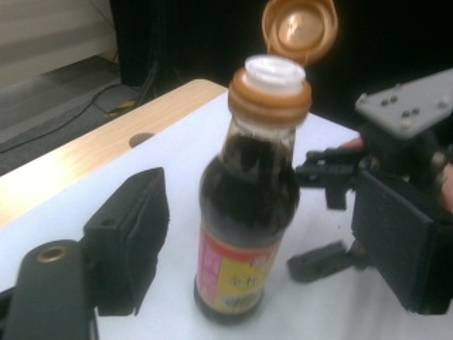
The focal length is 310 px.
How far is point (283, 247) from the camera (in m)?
0.357
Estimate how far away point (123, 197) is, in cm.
8.0
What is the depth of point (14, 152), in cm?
142.3
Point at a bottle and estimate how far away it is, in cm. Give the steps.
Position in the image: (248, 184)
Endpoints: (201, 183), (297, 195)
Span in pixels = √((297 - 201)² + (195 - 183)²) = 97 px
Physical span ≈ 5.8 cm
Distance = focal length × physical span / span in pixels = 310 × 5.8 / 97 = 18.5 cm
